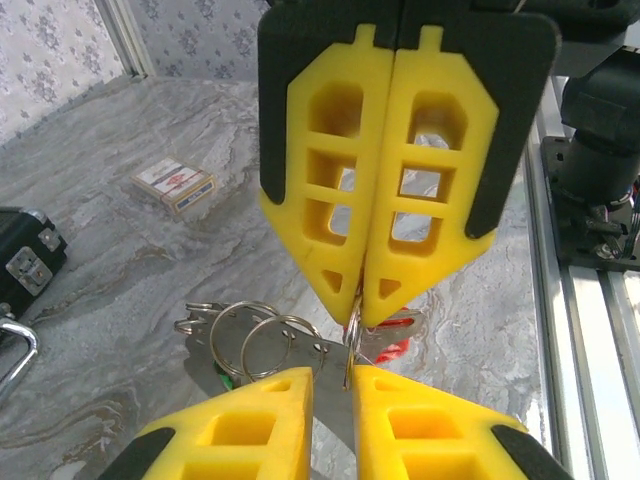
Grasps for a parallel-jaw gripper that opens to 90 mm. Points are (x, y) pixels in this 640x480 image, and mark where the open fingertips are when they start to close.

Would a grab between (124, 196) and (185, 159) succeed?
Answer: Yes

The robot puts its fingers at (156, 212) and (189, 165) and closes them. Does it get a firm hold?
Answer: Yes

